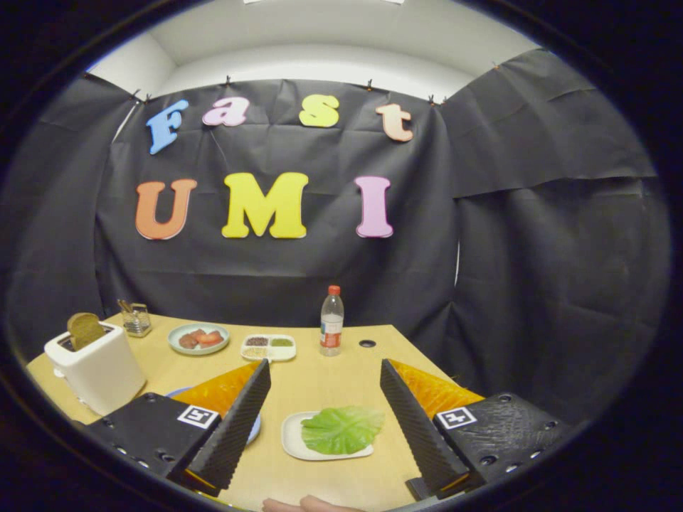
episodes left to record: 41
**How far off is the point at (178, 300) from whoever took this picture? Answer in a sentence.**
Along the camera's viewing axis, the point at (178, 300) is 78.9 centimeters out.

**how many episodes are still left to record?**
41 episodes

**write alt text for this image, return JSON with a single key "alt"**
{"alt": "Fisheye view of a gripper over a wooden table with a toaster, a bottle and plates of food, in front of a black curtain with colorful letters"}

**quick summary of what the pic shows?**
A two-jawed gripper reaches over a table set with food items and kitchenware, with big colored letters hung on dark fabric behind it.

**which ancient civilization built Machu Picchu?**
the Inca

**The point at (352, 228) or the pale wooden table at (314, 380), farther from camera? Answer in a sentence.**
Looking at the point at (352, 228) and the pale wooden table at (314, 380), the one further back is the point at (352, 228).

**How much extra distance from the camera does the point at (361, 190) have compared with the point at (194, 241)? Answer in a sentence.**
Along the depth axis, the point at (361, 190) lies beyond the point at (194, 241) by 15.2 centimeters.

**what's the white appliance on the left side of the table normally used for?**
It's used for toasting slices of bread.

